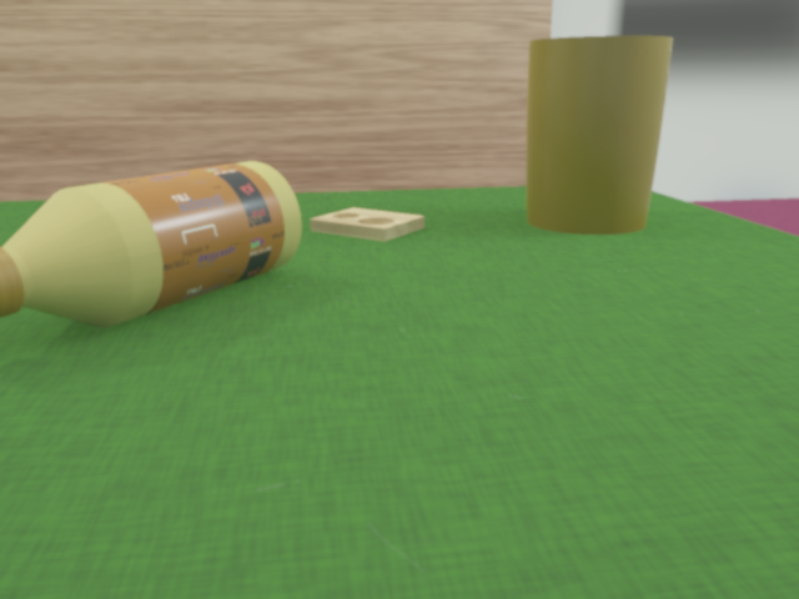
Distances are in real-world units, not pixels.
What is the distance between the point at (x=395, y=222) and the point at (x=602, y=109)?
168 mm

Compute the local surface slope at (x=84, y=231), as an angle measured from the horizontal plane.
55°

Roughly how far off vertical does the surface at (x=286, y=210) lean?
16°

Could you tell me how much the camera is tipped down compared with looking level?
18°

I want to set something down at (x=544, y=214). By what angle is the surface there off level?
86°

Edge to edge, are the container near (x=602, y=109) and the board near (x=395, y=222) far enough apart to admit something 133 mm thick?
no

